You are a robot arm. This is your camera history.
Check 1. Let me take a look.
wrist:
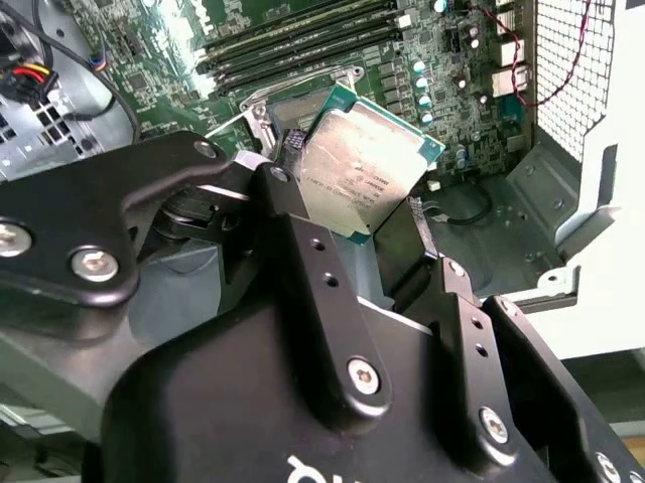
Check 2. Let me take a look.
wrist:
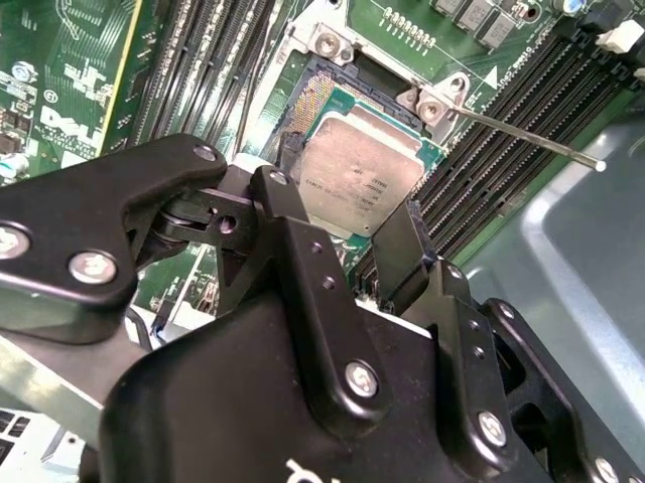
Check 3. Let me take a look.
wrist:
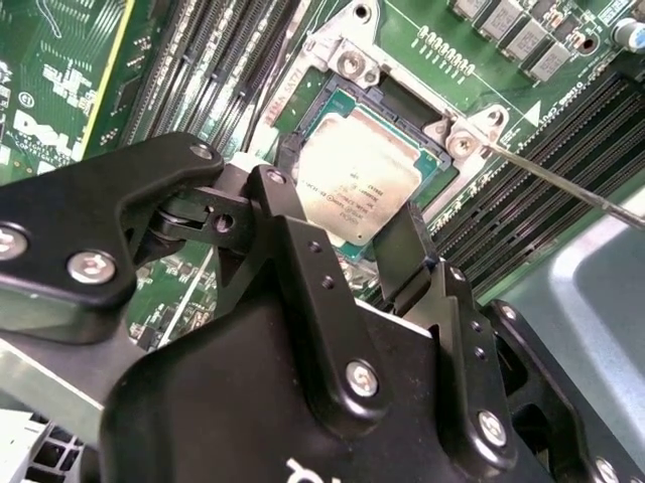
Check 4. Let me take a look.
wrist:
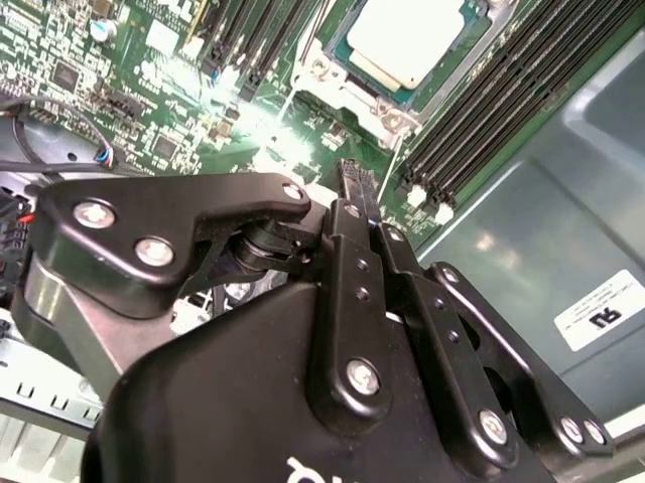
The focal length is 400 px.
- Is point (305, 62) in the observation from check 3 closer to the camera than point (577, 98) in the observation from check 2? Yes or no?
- yes
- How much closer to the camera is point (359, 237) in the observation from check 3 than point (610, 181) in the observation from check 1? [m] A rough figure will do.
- 0.05 m
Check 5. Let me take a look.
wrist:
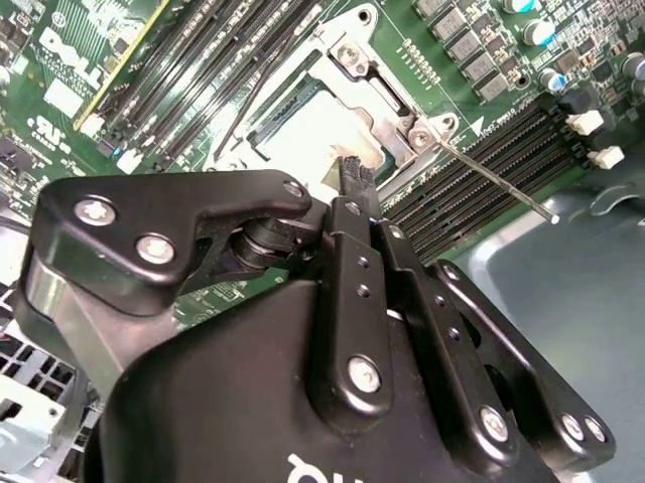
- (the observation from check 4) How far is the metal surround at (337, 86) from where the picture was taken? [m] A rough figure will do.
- approximately 0.20 m
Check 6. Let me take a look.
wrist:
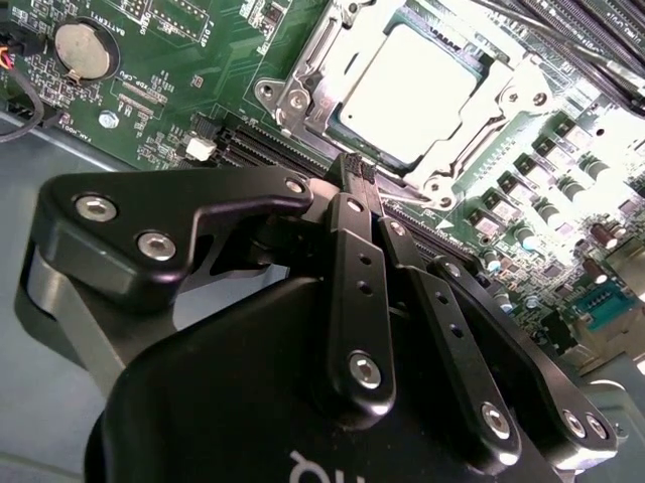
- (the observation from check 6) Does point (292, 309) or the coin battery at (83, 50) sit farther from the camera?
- the coin battery at (83, 50)
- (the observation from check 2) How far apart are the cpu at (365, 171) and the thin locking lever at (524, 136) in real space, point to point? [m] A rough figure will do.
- approximately 0.05 m
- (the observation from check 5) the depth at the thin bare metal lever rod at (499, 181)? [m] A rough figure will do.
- approximately 0.13 m
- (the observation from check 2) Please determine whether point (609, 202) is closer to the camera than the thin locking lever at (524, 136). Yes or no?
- no
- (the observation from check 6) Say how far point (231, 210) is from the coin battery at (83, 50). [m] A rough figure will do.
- approximately 0.11 m
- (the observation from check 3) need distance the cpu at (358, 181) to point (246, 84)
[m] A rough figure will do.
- approximately 0.05 m
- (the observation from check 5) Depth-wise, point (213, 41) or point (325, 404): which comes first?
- point (325, 404)
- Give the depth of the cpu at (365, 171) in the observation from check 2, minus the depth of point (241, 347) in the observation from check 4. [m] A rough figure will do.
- 0.08 m
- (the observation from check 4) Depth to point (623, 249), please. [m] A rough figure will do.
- approximately 0.14 m
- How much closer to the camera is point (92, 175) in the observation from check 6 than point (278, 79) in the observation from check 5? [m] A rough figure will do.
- 0.08 m
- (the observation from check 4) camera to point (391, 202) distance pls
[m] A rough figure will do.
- approximately 0.24 m
